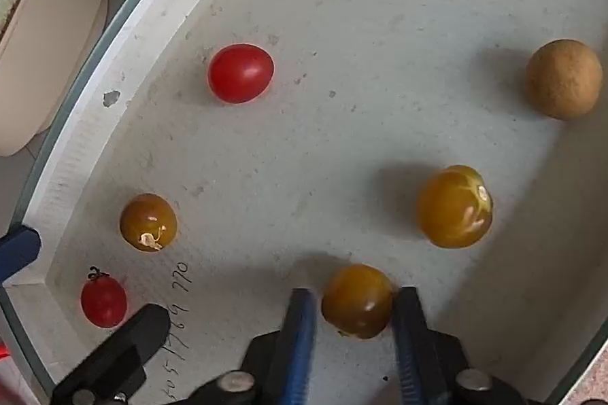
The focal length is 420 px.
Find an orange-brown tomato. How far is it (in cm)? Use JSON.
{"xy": [358, 301], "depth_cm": 11.3}
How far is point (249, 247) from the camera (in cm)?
14.5
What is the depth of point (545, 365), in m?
0.103
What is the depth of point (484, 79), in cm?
13.0
